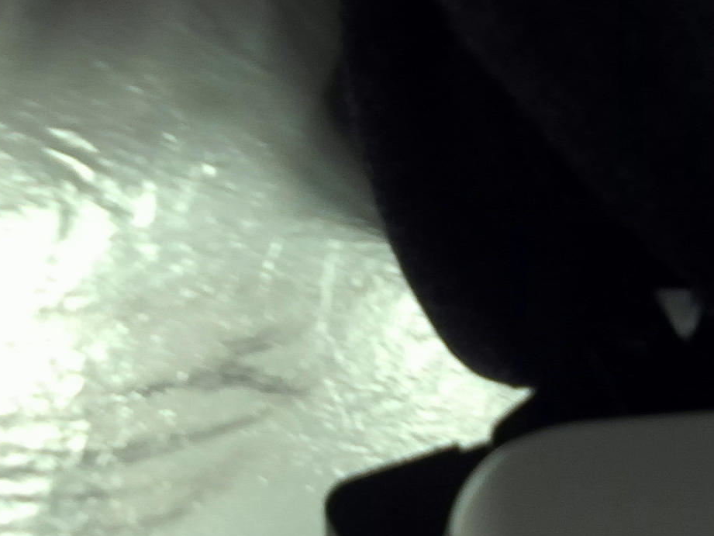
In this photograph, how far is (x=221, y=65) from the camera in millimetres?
128

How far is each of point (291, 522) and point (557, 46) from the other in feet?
0.446

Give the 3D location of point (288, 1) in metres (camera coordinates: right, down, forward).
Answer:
(-0.011, -0.041, 0.130)

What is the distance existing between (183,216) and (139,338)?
2.3 cm

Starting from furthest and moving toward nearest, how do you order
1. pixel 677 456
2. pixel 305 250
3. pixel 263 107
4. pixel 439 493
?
pixel 305 250
pixel 263 107
pixel 439 493
pixel 677 456

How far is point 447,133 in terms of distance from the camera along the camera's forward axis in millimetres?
123

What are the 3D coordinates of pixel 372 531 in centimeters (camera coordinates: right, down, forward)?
(0.2, 2.8, 9.3)

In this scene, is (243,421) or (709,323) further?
(243,421)

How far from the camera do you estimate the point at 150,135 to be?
5.00 inches

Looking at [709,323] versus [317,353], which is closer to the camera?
[709,323]

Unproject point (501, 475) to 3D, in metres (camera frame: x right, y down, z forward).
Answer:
(0.013, 0.019, 0.080)

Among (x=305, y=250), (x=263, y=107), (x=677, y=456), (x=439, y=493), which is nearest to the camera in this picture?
(x=677, y=456)

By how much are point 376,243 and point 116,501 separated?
0.229 ft

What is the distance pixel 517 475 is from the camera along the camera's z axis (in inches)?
3.10

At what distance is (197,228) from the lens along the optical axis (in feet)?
0.462

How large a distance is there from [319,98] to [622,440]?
83 millimetres

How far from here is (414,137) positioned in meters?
0.123

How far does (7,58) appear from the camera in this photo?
10.8 cm

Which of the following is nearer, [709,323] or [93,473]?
[709,323]

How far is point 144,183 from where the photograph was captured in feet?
0.428

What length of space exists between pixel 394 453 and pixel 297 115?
0.102 meters

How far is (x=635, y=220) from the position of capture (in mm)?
109
